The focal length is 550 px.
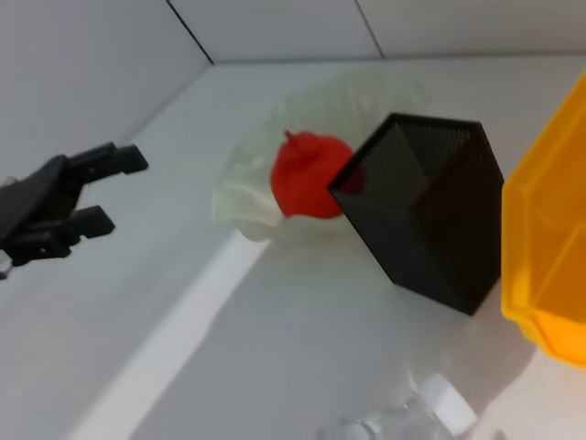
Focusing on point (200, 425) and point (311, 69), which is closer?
point (200, 425)

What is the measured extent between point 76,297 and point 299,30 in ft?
1.424

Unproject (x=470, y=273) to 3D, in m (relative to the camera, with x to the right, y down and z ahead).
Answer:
(0.107, 0.033, 0.349)

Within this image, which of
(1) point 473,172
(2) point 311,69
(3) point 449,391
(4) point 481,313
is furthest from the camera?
(2) point 311,69

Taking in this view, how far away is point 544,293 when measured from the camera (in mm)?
284

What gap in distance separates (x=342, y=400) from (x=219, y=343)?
0.138 m

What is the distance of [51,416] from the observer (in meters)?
0.517

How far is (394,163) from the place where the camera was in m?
0.382

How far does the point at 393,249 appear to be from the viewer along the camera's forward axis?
360 mm

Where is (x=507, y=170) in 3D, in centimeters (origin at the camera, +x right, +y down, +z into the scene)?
(16.3, -4.0, 43.7)

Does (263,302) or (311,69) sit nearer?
(263,302)

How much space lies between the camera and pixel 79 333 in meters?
0.588

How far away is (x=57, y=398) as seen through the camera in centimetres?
53.2

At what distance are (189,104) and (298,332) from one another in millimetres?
554

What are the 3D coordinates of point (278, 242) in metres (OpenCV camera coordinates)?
(-0.019, 0.020, 0.521)

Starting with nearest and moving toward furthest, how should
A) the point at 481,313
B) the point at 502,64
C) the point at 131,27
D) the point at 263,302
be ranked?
the point at 481,313 < the point at 263,302 < the point at 502,64 < the point at 131,27

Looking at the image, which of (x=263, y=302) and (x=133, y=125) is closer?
(x=263, y=302)

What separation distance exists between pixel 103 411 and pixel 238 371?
141 millimetres

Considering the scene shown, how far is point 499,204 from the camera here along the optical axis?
34.9 cm

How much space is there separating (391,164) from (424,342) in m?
0.121

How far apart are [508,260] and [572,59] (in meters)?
0.299

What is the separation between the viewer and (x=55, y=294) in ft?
2.210

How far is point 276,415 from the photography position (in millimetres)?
388
